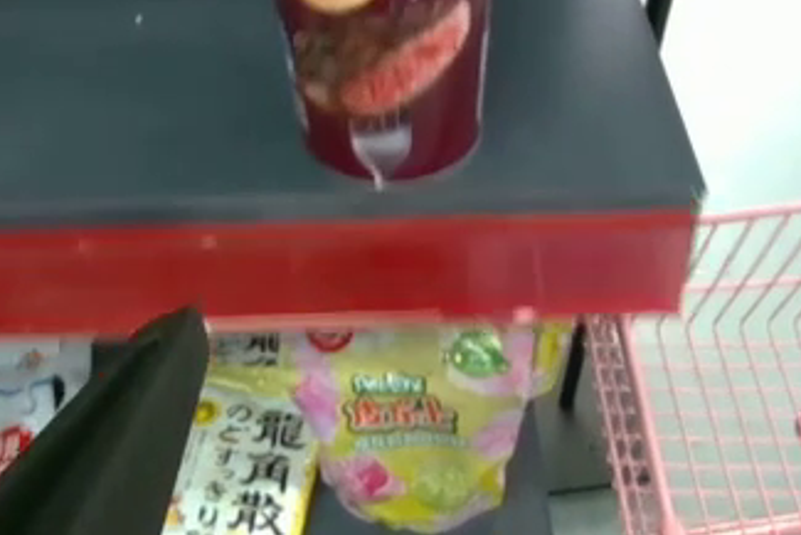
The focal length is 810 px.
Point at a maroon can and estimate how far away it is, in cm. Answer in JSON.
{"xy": [378, 43], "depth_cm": 23.0}
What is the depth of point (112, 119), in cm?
29.8
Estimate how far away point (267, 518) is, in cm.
63.9
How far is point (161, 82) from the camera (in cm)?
31.2
